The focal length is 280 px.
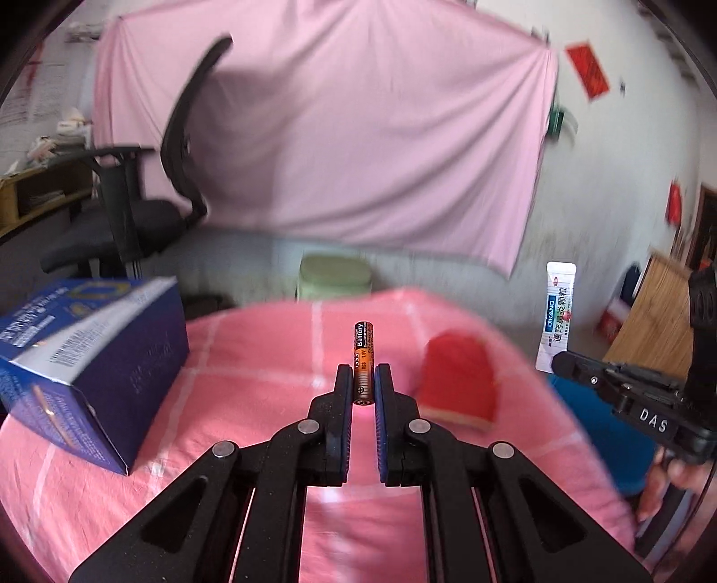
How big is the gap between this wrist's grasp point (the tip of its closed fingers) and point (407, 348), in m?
0.133

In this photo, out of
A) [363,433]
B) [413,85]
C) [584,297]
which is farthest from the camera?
[584,297]

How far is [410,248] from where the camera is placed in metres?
1.063

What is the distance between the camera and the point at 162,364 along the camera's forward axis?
0.527ft

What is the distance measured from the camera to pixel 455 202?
0.962 meters

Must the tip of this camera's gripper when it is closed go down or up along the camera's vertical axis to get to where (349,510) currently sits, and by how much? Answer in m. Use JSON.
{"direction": "down", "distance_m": 0.075}

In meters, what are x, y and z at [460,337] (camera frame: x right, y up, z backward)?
(0.086, -0.030, -0.224)

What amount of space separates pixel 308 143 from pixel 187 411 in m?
0.902

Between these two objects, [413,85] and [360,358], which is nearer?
[360,358]

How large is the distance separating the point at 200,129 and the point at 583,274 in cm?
207.2

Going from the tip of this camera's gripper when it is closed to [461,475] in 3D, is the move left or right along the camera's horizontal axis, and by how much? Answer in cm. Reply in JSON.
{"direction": "right", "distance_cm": 2.5}

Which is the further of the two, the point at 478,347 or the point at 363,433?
the point at 478,347

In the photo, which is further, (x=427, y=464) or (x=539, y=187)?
(x=539, y=187)

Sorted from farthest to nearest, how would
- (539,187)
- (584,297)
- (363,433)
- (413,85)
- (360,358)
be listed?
(584,297)
(539,187)
(413,85)
(363,433)
(360,358)

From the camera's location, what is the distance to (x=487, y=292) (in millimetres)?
1262

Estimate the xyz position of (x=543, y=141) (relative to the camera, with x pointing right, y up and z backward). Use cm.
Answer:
(75.4, 66.1, -80.0)

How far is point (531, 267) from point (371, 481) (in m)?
1.423

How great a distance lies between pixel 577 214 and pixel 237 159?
1.620m

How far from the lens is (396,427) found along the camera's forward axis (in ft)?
0.258

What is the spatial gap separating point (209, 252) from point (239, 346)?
0.947m

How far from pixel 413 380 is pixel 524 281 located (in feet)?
4.386

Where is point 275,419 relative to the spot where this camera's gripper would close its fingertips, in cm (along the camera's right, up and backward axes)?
(-5.5, -4.2, -3.2)

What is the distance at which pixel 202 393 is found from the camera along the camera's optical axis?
169mm

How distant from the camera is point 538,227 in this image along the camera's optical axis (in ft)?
3.629

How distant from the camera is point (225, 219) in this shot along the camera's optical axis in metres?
0.893

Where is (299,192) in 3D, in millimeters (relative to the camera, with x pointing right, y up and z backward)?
(-211, 385, -890)

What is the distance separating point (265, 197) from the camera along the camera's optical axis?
2.886 ft
